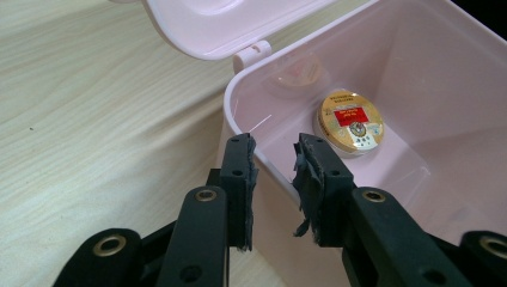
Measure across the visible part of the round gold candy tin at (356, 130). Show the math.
Actual span ≈ 6.5 cm
Edge pixels: (323, 100), (375, 147)
Span in the image = √((375 - 323)² + (147 - 100)²) = 70 px
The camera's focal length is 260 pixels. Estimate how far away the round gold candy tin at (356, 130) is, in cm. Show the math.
Distance = focal length · actual span / span in the image = 260 · 6.5 / 70 = 24.1 cm
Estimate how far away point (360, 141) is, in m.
0.241
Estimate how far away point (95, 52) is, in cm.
25.9
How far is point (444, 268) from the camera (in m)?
0.049
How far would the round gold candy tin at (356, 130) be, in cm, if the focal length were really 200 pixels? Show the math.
Distance = focal length · actual span / span in the image = 200 · 6.5 / 70 = 18.6 cm
